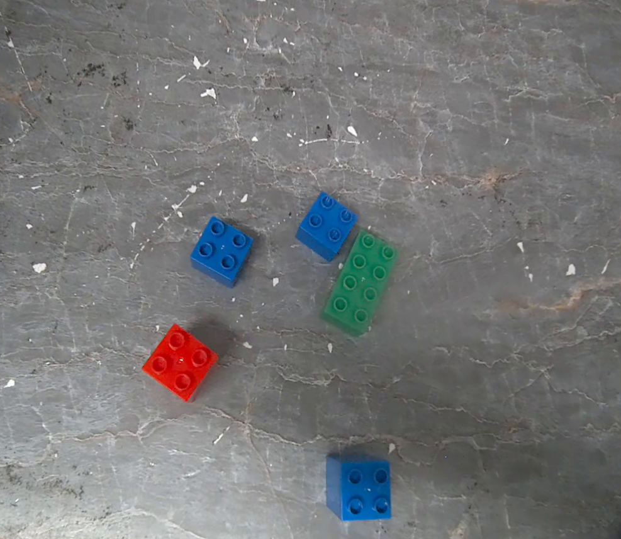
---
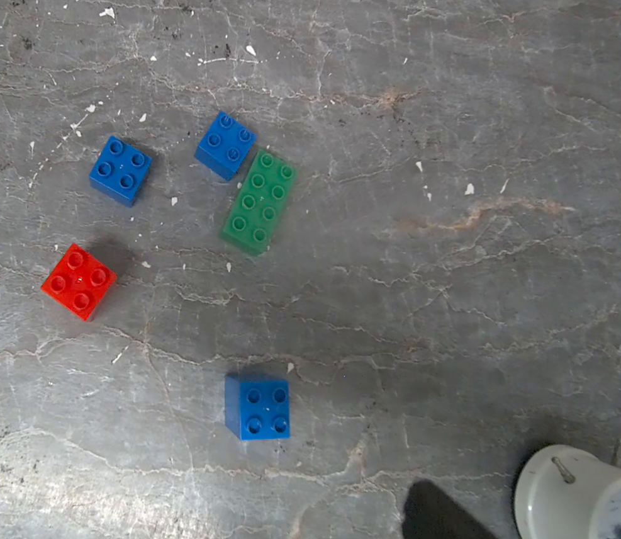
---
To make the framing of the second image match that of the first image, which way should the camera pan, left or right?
left
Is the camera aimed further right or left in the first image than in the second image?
left
